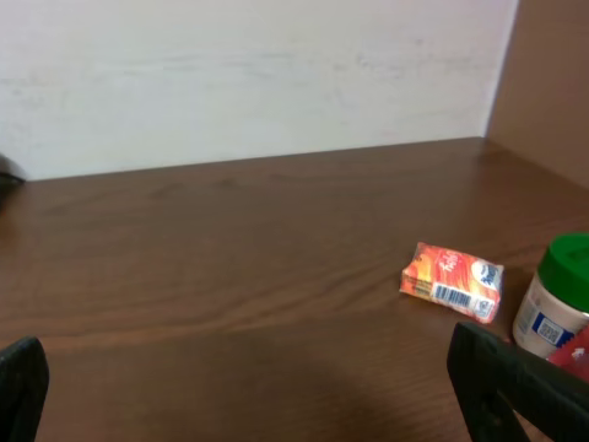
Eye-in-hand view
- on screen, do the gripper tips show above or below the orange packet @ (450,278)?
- below
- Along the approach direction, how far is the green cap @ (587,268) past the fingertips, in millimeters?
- 147 millimeters
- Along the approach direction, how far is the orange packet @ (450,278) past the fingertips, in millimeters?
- 213 millimeters
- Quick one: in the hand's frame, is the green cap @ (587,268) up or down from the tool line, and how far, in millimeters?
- down by 62 millimeters
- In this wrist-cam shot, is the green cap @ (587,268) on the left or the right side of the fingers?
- right
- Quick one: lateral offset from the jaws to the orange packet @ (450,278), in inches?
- right by 7.0 inches
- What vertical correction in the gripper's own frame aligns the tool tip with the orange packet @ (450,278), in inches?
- down by 4.4 inches
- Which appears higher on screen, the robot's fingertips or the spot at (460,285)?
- the spot at (460,285)
